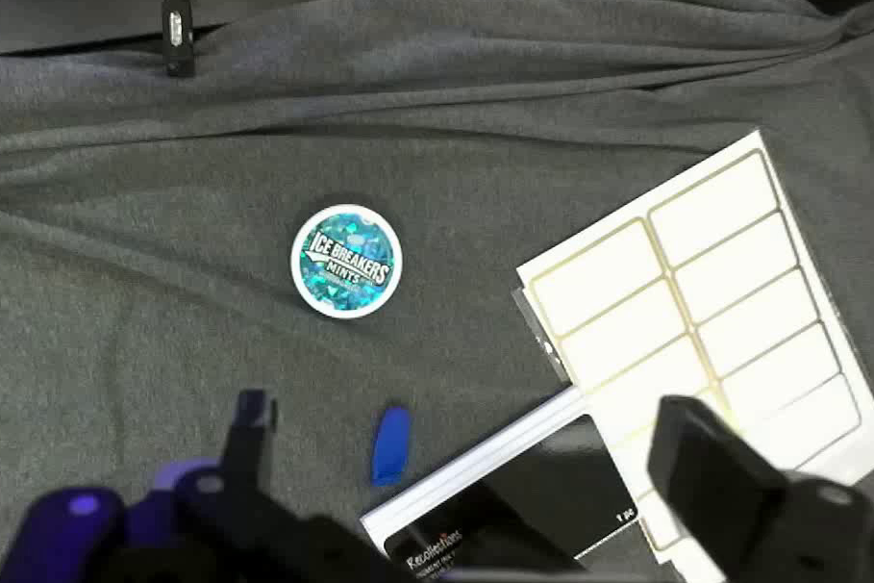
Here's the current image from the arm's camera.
the mint tin width (real) - 76 mm
the black-and-white package depth (from camera) - 526 mm
